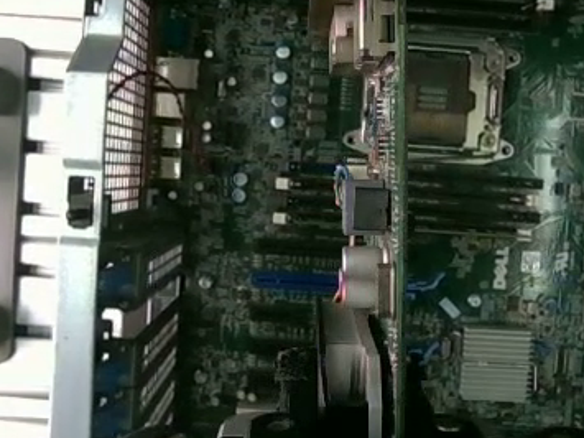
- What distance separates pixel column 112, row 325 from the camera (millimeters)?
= 293
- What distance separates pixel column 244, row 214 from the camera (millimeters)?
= 396
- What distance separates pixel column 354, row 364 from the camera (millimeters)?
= 129
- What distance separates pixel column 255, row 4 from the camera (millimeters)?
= 386
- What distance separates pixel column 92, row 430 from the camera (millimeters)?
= 258
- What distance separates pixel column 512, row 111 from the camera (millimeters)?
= 385
